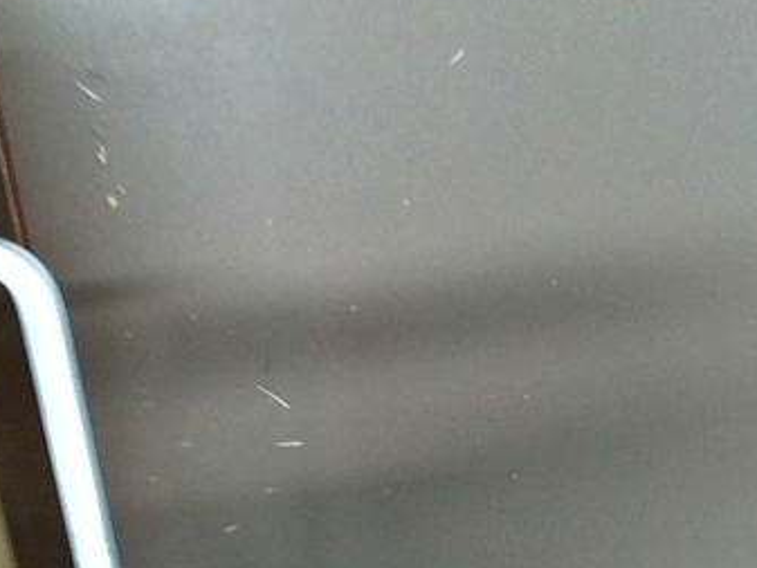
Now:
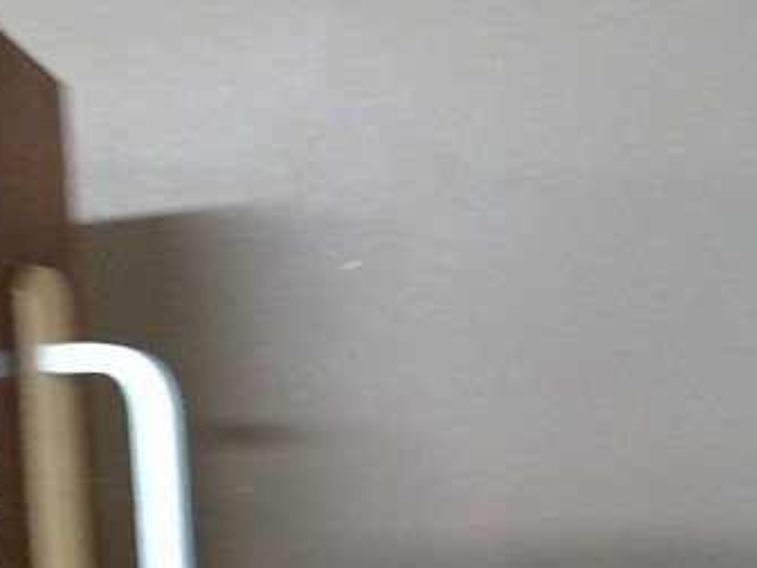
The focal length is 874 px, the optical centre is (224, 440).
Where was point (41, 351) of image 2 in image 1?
moved
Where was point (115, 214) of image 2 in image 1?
[177, 8]
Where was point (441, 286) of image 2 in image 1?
[546, 69]
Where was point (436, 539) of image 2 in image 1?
[540, 335]
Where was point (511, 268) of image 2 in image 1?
[618, 43]
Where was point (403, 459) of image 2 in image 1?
[507, 258]
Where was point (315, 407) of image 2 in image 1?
[416, 213]
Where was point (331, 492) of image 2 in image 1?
[435, 300]
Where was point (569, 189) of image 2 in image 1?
out of view
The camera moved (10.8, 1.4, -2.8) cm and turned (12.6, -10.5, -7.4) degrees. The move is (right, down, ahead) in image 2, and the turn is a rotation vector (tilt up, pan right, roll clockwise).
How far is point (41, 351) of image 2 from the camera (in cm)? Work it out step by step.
Match in image 1: it moved, so can't triangulate
Depth ≈ 21.2 cm
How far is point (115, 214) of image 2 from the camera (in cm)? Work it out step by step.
Match in image 1: (177, 8)
Lens distortion: small
Corrected for the turn = (177, 8) rotated by (-12.6, 10.5, 7.4) degrees = (376, 231)
Disparity in x = 376 − 115 = 261 px
Pixels from centre = 376 − 224 = 152 px
Depth = (focal length × move right − pixels from centre × move ahead) ÷ disparity = (874 × 10.8 − 152 × (-2.8)) ÷ 261 = (9439.2 − (-425.6)) ÷ 261 = 9864.8 ÷ 261 = 37.8 cm
